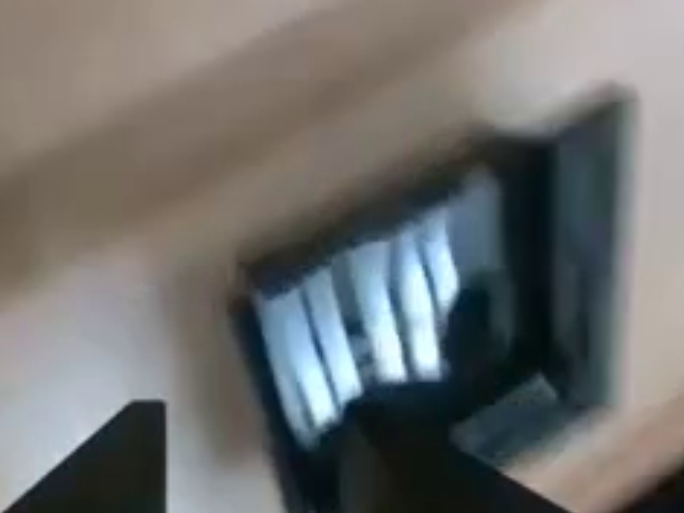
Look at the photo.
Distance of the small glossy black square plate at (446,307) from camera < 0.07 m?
No
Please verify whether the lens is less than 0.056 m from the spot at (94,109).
No
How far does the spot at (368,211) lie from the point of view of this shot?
0.138 m
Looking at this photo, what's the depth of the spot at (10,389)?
0.118 m
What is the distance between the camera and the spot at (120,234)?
0.117 m
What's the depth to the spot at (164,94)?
0.112 m
